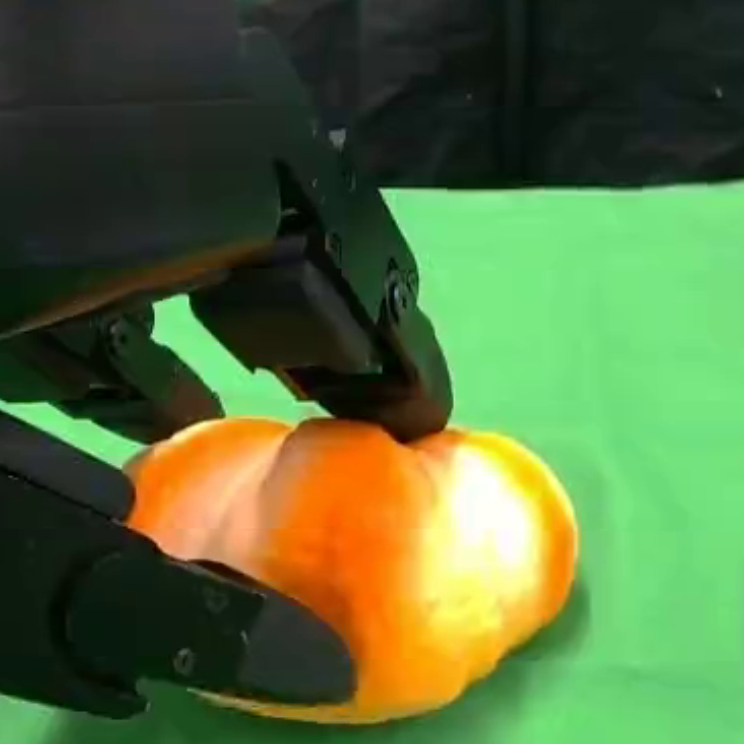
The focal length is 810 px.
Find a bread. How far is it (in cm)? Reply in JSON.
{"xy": [419, 555], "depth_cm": 13.3}
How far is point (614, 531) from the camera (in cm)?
19.7
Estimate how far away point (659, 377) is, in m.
0.26
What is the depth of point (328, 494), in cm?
13.1
